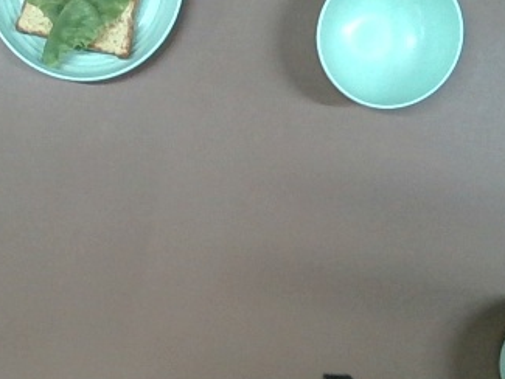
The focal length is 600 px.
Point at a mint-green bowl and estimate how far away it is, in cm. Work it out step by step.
Pixel: (389, 33)
Opposite edges: (317, 34), (462, 34)
Size in the image = 462 - 317 = 145 px
True size ≈ 13.2 cm
Distance = focal length * true size / size in the image = 600 * 13.2 / 145 = 54.6 cm
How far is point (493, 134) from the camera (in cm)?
61.7
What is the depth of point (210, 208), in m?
0.637
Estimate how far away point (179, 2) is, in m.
0.585
